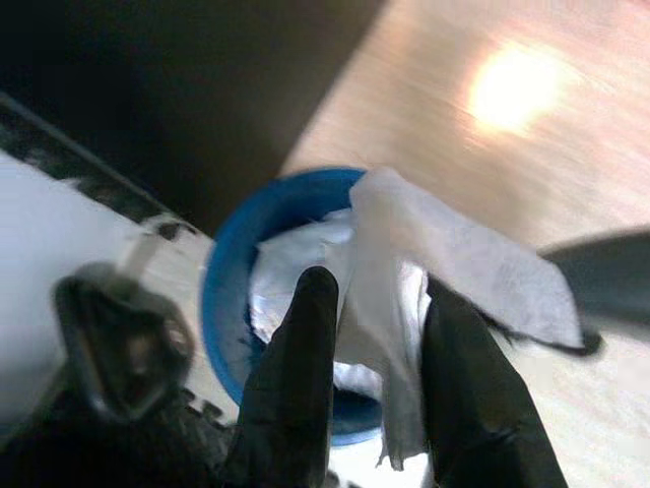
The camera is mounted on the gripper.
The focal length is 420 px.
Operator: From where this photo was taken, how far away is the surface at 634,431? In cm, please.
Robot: 65.2 centimeters
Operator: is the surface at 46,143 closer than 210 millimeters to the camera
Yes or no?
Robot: No
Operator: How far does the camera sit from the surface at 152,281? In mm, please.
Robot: 746 millimeters
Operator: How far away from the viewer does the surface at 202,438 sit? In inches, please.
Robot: 26.8 inches
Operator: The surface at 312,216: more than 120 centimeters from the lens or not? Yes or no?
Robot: No
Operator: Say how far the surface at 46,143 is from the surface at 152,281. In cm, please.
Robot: 46.6 centimeters
